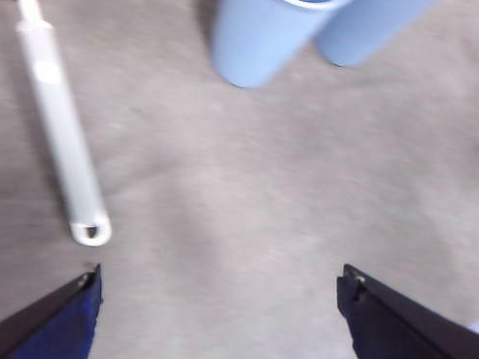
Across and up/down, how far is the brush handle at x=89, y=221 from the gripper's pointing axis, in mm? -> Shift 86 millimeters left and 47 millimeters down.
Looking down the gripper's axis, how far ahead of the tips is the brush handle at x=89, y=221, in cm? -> 14.9 centimeters from the fingertips.
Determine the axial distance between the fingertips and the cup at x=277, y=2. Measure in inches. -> Roughly 7.3 inches ahead of the tips.
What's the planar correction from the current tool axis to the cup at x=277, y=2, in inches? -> You'd move 1.4 inches right and 3.4 inches up.
